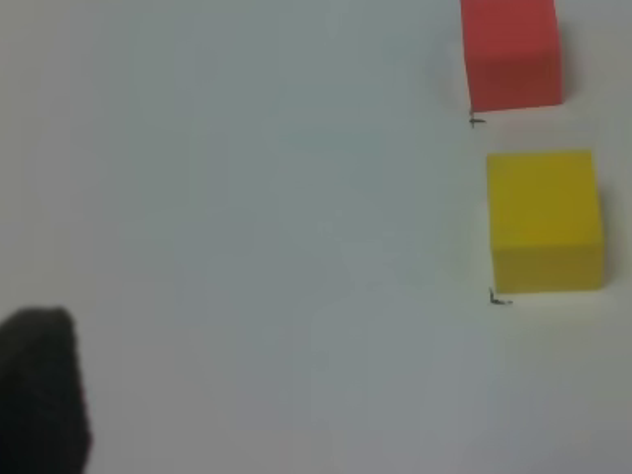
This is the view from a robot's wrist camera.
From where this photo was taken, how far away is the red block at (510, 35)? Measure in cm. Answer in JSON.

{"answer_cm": 41}

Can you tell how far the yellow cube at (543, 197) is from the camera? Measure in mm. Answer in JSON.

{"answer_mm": 361}

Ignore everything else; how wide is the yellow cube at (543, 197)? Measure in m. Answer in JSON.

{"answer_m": 0.04}

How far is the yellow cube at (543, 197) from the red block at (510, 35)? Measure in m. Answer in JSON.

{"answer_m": 0.08}

